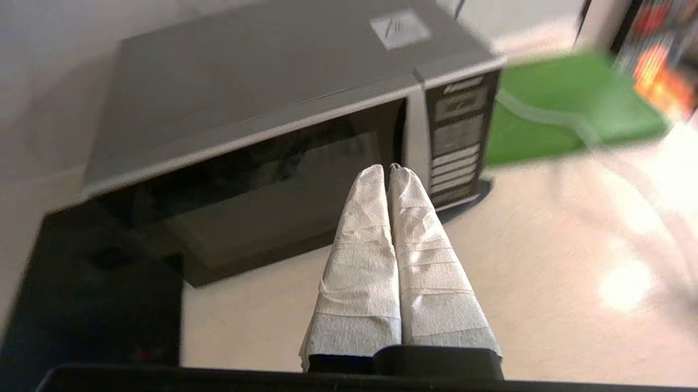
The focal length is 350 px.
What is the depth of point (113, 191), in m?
0.375
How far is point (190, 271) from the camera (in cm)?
52.7
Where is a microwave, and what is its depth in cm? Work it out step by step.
Location: (272, 96)
Endpoints: (83, 187), (500, 57)
Size in pixels = √((500 − 83)² + (187 − 57)²) = 437 px
Physical size ≈ 47.0 cm
Distance = focal length × physical size ÷ size in pixels = 350 × 47.0 ÷ 437 = 37.6 cm
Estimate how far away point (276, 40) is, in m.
0.472
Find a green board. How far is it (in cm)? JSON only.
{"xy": [573, 83], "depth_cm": 71.5}
